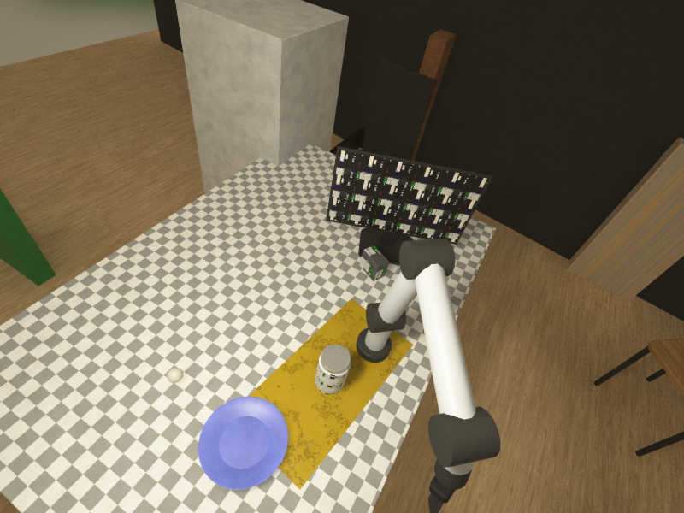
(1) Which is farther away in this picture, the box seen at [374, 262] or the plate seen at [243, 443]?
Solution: The box.
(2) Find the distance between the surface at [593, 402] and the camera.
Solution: 2.12 m.
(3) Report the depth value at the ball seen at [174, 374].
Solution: 0.99 m.
